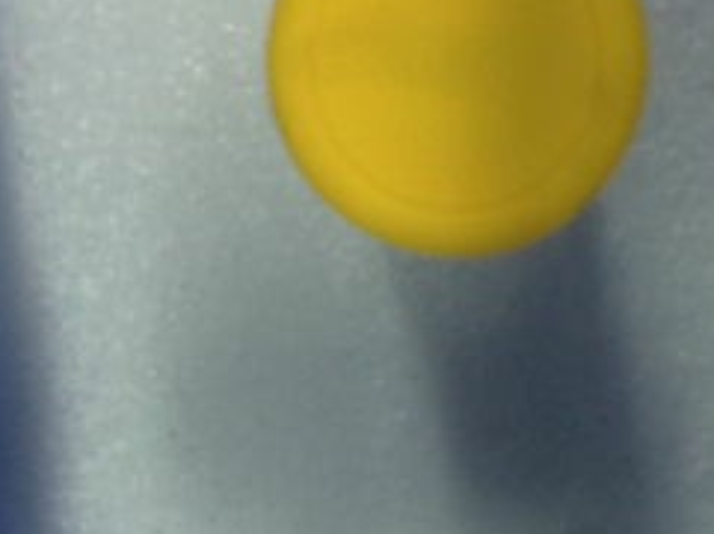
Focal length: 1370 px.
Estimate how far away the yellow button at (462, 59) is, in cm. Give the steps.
Real size ≈ 3.7 cm
Edges: (271, 59), (644, 59)
Size in pixels = 644 - 271 = 373 px
Distance from the camera = focal length × real size / size in pixels = 1370 × 3.7 / 373 = 13.6 cm
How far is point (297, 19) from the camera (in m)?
0.14
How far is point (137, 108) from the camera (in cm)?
21.1
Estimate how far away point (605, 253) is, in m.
0.22
